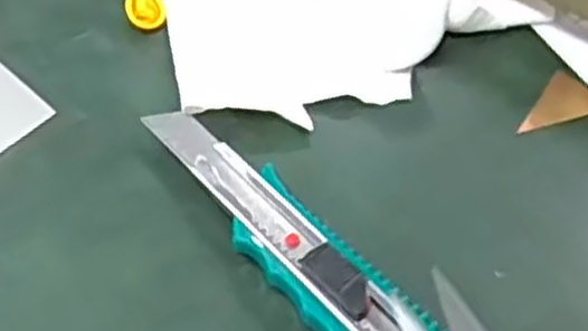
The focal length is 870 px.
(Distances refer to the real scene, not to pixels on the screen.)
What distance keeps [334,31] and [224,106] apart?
0.065 m

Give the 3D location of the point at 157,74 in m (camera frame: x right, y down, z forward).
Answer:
(-0.062, -0.041, 0.386)

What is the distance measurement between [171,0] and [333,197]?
128 mm

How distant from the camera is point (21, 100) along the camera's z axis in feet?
1.239

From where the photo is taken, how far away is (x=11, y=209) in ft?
1.113

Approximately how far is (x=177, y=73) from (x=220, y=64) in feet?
0.066

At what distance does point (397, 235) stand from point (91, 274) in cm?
12.2

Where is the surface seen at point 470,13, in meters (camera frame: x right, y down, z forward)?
(0.081, -0.070, 0.407)

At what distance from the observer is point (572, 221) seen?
0.370m

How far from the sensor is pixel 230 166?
353 millimetres

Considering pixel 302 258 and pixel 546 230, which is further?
pixel 546 230

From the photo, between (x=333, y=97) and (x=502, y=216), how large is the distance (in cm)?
8.8

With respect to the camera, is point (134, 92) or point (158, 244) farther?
point (134, 92)

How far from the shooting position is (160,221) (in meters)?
0.345

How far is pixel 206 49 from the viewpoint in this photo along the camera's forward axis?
0.394 meters

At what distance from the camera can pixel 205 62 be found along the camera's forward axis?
0.389 m

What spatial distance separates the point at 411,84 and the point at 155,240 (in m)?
0.139

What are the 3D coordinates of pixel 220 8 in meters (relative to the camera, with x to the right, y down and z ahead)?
(-0.035, -0.075, 0.409)

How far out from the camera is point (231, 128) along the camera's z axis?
370 millimetres

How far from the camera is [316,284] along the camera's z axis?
32.1 centimetres

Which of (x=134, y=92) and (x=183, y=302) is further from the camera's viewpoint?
(x=134, y=92)
